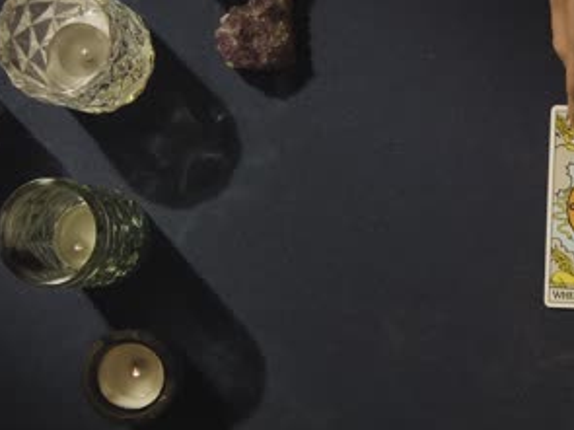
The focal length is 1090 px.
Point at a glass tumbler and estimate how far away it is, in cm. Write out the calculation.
Position in the image: (72, 45)
Endpoints: (0, 12), (146, 78)
Size in the image = sqrt((146 - 0)^2 + (78 - 12)^2) = 160 px
Physical size ≈ 9.0 cm
Distance from the camera = focal length * physical size / size in the image = 1090 * 9.0 / 160 = 61.3 cm
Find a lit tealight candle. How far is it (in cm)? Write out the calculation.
Position in the image: (131, 376)
Endpoints: (115, 331), (146, 419)
Size in the image = sqrt((146 - 115)^2 + (419 - 331)^2) = 93 px
Physical size ≈ 5.2 cm
Distance from the camera = focal length * physical size / size in the image = 1090 * 5.2 / 93 = 60.9 cm
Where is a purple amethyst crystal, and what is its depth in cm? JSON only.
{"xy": [259, 32], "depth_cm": 61.7}
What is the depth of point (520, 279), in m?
0.63
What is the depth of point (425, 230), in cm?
63.3
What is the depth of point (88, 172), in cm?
62.8
